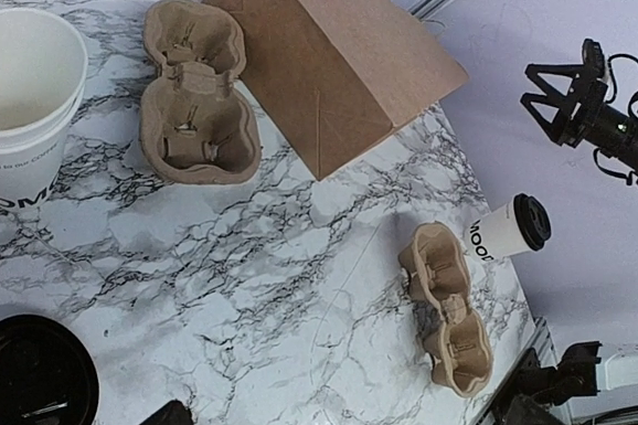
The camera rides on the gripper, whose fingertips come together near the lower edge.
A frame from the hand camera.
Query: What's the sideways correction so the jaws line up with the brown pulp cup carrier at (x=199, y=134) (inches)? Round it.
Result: To line the gripper up with the brown pulp cup carrier at (x=199, y=134), it needs to move 5 in to the left.
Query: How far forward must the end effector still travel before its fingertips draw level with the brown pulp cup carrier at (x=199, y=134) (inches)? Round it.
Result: Moving straight along its axis, the tool tip reaches the level of the brown pulp cup carrier at (x=199, y=134) after 11 in.
